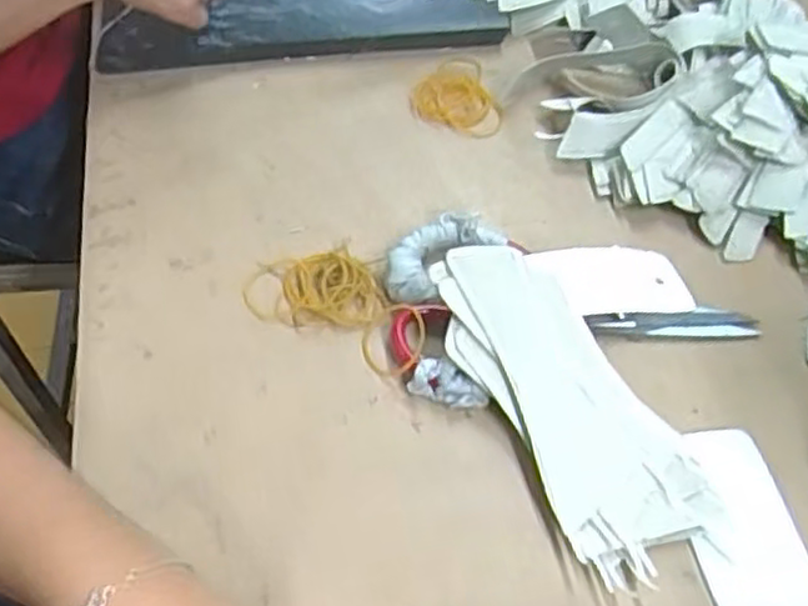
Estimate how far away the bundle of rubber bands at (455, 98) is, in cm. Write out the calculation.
Endpoints: (409, 102), (496, 102)
Physical size ≈ 6.4 cm
Size in the image = 496 − 409 = 87 px
Focal length ≈ 820 px
Distance from the camera = focal length × physical size / size in the image = 820 × 6.4 / 87 = 60.3 cm
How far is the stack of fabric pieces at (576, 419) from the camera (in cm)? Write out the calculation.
Endpoints: (448, 251), (653, 580)
Physical size ≈ 20.9 cm
Size in the image = √((653 − 448)² + (580 − 251)²) = 388 px
Distance from the camera = focal length × physical size / size in the image = 820 × 20.9 / 388 = 44.2 cm
